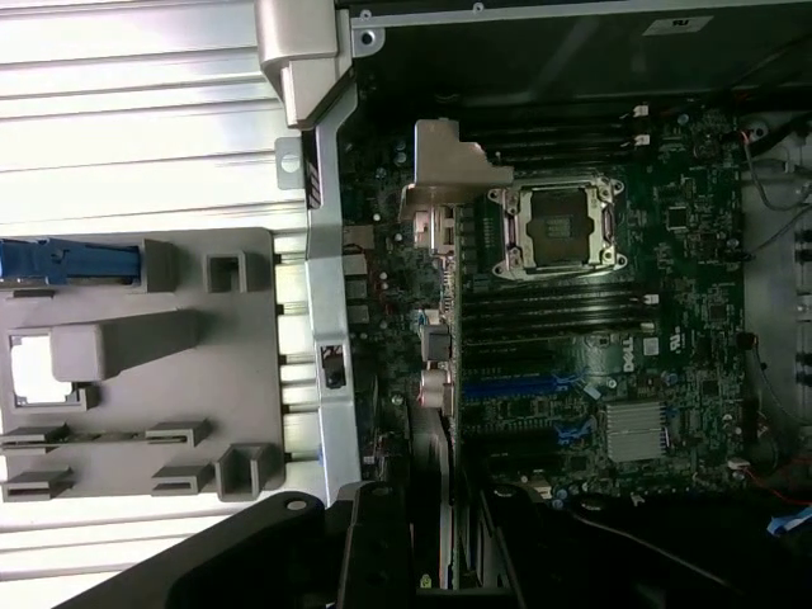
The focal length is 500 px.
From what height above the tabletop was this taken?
approx. 0.392 m
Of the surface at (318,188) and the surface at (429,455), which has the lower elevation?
the surface at (318,188)
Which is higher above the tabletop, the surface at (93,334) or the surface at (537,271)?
the surface at (93,334)
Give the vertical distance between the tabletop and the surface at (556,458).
approx. 0.016 m
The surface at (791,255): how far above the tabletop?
approx. 0.000 m
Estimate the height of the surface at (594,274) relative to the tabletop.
approx. 0.018 m
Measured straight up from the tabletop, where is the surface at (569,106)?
approx. 0.019 m
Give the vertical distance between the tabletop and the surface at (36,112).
approx. 0.000 m
